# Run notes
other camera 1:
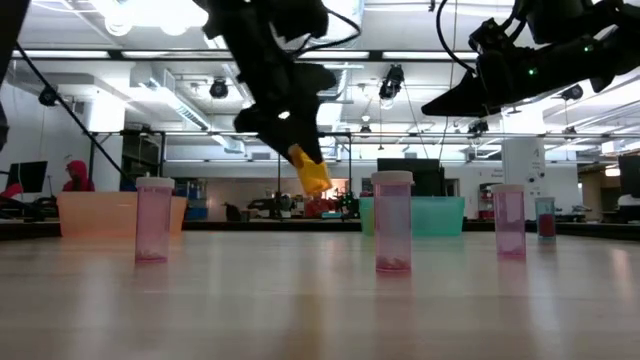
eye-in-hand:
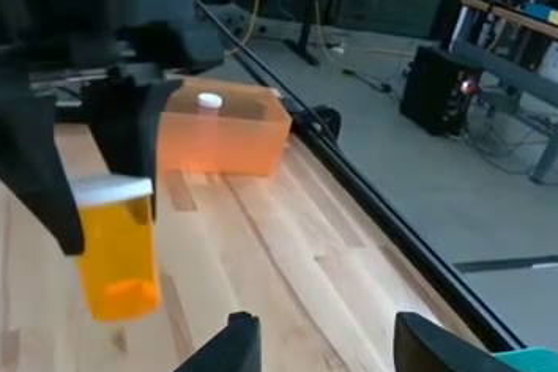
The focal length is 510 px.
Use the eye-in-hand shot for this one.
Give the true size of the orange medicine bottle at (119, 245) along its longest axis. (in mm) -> about 75 mm
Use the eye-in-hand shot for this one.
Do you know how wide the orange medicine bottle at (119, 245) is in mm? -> about 34 mm
